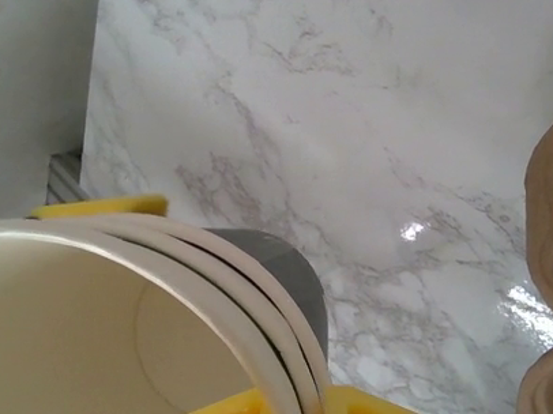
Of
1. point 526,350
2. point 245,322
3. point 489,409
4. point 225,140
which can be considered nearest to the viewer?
point 245,322

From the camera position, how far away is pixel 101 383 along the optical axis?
0.430 feet

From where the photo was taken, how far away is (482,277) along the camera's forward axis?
0.311 meters

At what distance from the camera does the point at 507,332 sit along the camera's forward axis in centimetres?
30.7

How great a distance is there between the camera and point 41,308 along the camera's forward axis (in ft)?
0.380

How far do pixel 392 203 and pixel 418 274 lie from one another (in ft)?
0.159

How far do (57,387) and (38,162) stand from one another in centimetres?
59.9

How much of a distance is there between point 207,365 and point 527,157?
21.9 cm

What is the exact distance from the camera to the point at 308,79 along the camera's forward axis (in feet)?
1.220

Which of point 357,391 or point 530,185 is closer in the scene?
point 357,391

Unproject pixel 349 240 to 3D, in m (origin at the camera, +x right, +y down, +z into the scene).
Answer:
(0.052, 0.023, 0.375)

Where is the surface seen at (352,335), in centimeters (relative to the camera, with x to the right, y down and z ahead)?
(5.6, 9.4, 39.2)

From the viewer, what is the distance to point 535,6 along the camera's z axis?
0.858 ft

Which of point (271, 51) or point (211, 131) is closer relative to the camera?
point (271, 51)

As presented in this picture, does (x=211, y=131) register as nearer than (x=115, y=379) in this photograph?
No

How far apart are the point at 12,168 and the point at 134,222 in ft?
2.060

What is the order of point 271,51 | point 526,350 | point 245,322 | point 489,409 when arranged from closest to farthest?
point 245,322 < point 526,350 < point 489,409 < point 271,51

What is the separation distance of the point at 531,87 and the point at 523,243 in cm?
8.4

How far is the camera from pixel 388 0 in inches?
12.50

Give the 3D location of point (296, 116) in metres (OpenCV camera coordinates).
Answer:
(0.015, -0.065, 0.386)

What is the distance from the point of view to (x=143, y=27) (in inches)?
19.39

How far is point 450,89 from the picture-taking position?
302 millimetres

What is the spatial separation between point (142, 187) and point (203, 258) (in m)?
0.481
